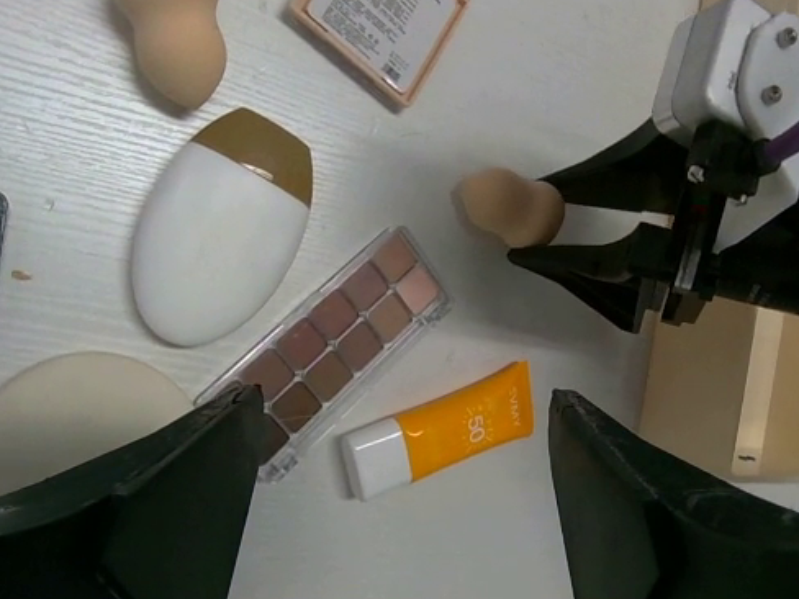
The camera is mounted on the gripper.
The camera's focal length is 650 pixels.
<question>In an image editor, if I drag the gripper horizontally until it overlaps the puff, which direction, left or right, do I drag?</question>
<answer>Left.</answer>
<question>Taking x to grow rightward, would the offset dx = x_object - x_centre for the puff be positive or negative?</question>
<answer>Negative.</answer>
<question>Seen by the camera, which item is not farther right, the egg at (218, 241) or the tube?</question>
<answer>The egg.</answer>
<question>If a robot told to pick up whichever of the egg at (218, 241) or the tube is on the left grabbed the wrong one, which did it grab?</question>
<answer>The tube.</answer>
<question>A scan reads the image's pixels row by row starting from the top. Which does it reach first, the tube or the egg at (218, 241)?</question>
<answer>The egg.</answer>
